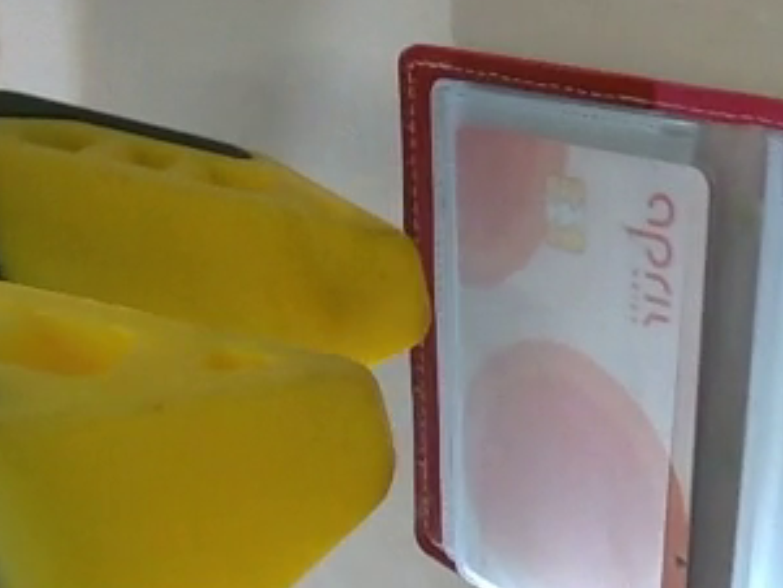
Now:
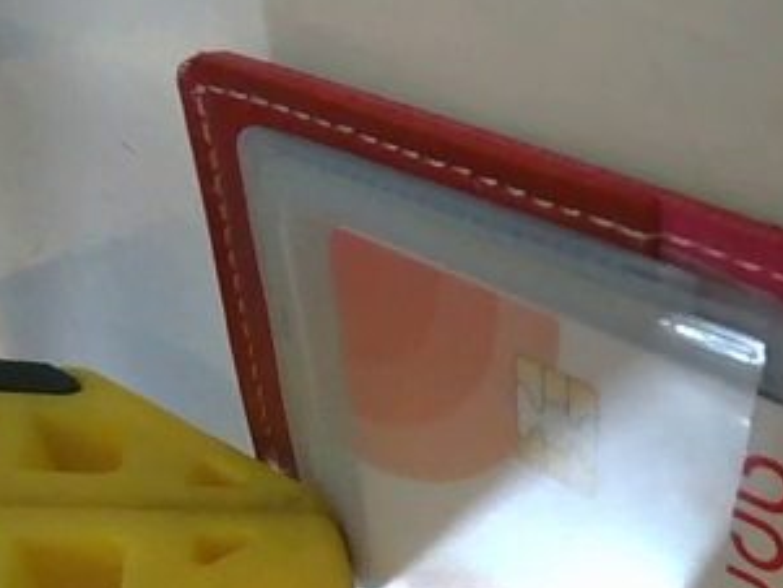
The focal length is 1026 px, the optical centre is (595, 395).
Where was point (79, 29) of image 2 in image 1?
[330, 57]
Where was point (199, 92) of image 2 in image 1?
[410, 67]
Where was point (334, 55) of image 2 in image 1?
[488, 45]
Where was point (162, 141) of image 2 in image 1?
[373, 121]
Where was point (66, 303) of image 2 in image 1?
hidden
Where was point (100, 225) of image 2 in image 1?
hidden
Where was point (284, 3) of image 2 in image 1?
[463, 19]
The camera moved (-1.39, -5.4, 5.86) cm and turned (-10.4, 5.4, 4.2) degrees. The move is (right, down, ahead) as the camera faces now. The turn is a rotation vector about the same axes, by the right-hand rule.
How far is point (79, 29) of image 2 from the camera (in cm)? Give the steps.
In image 1: (330, 57)
Lens distortion: small
Corrected for the turn = (330, 57) rotated by (10.4, -5.4, -4.2) degrees = (163, -153)
Shift in y = -153 - 29 = -182 px
Pixels from centre = -153 - 395 = -548 px
Depth = (focal length * move down - pixels from centre * move ahead) / shift = (1026 * (-5.4) - (-548) * 5.86) / (-182) = (-5540.4 - (-3211.28)) / (-182) = -2329.12 / (-182) = 12.8 cm
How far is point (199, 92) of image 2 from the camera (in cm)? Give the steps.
In image 1: (410, 67)
Lens distortion: small
Corrected for the turn = (410, 67) rotated by (10.4, -5.4, -4.2) degrees = (255, -144)
Shift in y = -144 - 92 = -236 px
Pixels from centre = -144 - 395 = -539 px
Depth = (focal length * move down - pixels from centre * move ahead) / shift = (1026 * (-5.4) - (-539) * 5.86) / (-236) = (-5540.4 - (-3158.54)) / (-236) = -2381.86 / (-236) = 10.1 cm
